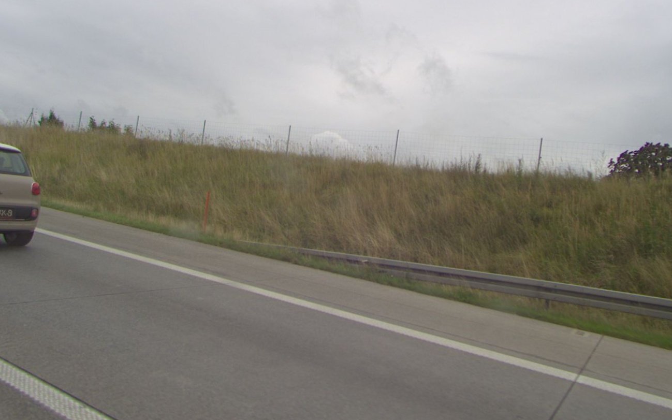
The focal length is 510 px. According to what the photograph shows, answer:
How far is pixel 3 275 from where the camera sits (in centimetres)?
656

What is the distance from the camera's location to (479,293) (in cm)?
930

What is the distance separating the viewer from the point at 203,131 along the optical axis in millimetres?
25001

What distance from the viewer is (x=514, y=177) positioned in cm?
1549

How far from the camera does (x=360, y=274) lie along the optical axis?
1019 cm

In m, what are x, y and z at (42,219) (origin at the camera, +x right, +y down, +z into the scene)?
(-4.00, 0.13, 7.17)

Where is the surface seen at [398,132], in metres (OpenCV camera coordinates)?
(2.43, -2.85, 19.40)

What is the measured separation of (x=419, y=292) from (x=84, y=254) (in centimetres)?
575

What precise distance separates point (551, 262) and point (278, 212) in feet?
29.3

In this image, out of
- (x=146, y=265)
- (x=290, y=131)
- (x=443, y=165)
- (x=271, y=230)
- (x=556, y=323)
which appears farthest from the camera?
(x=290, y=131)

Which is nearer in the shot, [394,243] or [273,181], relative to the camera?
[394,243]

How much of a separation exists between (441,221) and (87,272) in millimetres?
10287

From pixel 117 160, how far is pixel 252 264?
17584mm

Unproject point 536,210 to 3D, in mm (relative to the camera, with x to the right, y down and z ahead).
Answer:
(5743, -3, 14364)

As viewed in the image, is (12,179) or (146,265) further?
(146,265)

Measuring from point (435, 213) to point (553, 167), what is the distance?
4234 millimetres

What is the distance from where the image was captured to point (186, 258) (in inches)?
383

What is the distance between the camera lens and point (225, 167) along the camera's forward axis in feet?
72.0

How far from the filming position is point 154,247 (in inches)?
420

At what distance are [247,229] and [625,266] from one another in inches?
436

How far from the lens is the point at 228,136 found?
24.4 m

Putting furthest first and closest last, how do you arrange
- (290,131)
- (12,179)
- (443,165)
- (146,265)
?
(290,131), (443,165), (146,265), (12,179)

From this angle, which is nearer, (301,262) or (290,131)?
(301,262)
